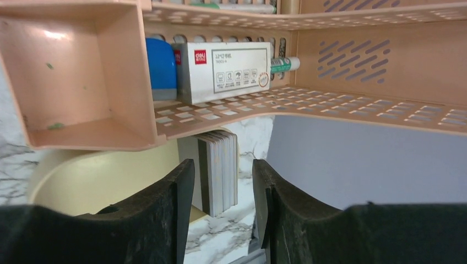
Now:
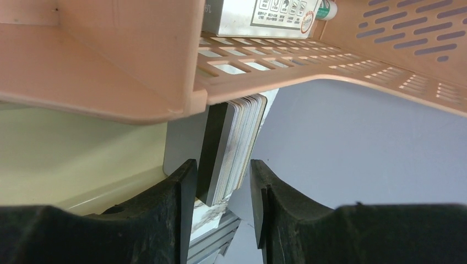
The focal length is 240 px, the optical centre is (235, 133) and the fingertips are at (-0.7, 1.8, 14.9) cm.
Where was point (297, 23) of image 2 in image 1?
[254, 82]
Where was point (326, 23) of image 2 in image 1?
[296, 72]
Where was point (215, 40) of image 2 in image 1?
[196, 106]
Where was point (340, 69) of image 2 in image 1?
[280, 107]
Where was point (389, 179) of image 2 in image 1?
[384, 187]
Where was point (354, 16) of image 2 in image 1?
[312, 63]
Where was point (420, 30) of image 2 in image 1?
[358, 64]
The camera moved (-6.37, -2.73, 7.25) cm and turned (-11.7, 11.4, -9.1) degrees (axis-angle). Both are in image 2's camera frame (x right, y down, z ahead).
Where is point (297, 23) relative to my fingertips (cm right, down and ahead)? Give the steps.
Same point in image 1: (254, 82)
Lens distortion: small
Corrected for the turn = (254, 82) rotated by (11.7, -11.4, 9.1) degrees = (218, 28)
Disparity in x = 218 - 297 = -79 px
Pixels from centre = 218 - 235 = -17 px
Depth = (focal length · move right - pixels from centre · move ahead) / disparity = (240 · (-6.37) - (-17) · 7.25) / (-79) = (-1528.8 - (-123.25)) / (-79) = -1405.55 / (-79) = 17.8 cm
Right of the camera ≈ 4.7 cm
Down from the camera ≈ -8.3 cm
Offset = (right, down, depth) - fingertips = (4.7, -8.3, 17.8) - (-0.7, 1.8, 14.9) = (5.4, -10.1, 2.9) cm
Between the fingers? no
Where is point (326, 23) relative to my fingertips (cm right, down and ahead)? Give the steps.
Same point in image 1: (296, 72)
Lens distortion: small
Corrected for the turn = (296, 72) rotated by (11.7, -11.4, 9.1) degrees = (263, 27)
Disparity in x = 263 - 326 = -63 px
Pixels from centre = 263 - 235 = 28 px
Depth = (focal length · move right - pixels from centre · move ahead) / disparity = (240 · (-6.37) - 28 · 7.25) / (-63) = (-1528.8 - 203) / (-63) = -1731.8 / (-63) = 27.5 cm
Right of the camera ≈ 10.6 cm
Down from the camera ≈ -12.8 cm
Offset = (right, down, depth) - fingertips = (10.6, -12.8, 27.5) - (-0.7, 1.8, 14.9) = (11.3, -14.6, 12.6) cm
Between the fingers? no
